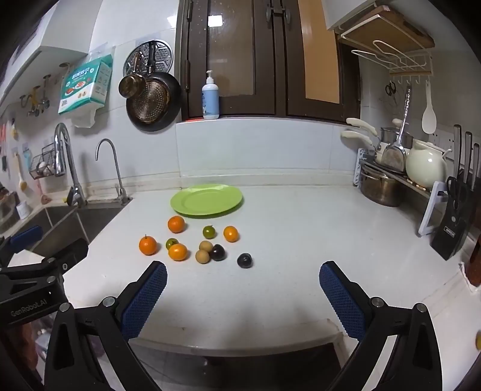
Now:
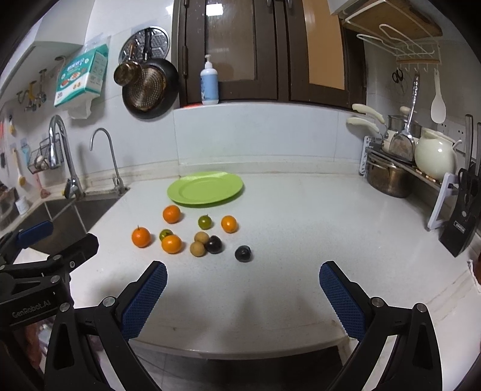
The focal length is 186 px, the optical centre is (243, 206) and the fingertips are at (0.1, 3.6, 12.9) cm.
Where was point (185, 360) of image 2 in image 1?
[183, 365]
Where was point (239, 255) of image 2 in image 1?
[240, 262]
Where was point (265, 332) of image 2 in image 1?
[263, 331]
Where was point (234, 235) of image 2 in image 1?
[235, 243]
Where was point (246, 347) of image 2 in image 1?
[246, 344]
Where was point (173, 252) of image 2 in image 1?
[179, 260]
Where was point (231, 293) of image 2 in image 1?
[233, 295]
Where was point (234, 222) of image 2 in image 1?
[235, 231]
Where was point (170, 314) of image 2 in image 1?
[176, 315]
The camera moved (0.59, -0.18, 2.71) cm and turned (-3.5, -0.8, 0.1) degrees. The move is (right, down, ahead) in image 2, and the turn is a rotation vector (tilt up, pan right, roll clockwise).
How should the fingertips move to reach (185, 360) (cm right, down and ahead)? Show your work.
Match in image 1: (183, 365)
Lens distortion: too large to triangulate
Depth by eye: about 17.0 cm
Right of the camera: about -7.6 cm
Down from the camera: about 20.0 cm
Offset = (right, down, depth) - fingertips = (-7.6, 20.0, 17.0) - (0.1, 3.6, 12.9) = (-7.7, 16.4, 4.1) cm
Would closing now pinch that exact spot? no
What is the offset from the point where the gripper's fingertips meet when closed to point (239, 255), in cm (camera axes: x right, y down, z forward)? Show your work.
Match in image 1: (240, 262)
Lens distortion: small
Without the rotation = (240, 262) rotated by (3.5, 0.8, -0.1) degrees = (243, 250)
Parallax in y = 250 - 255 = -5 px, too small to triangulate
Depth by eye: about 28.6 cm
Right of the camera: about -0.7 cm
Down from the camera: about 7.7 cm
Offset = (right, down, depth) - fingertips = (-0.7, 7.7, 28.6) - (0.1, 3.6, 12.9) = (-0.8, 4.1, 15.7) cm
Would closing now pinch that exact spot? no
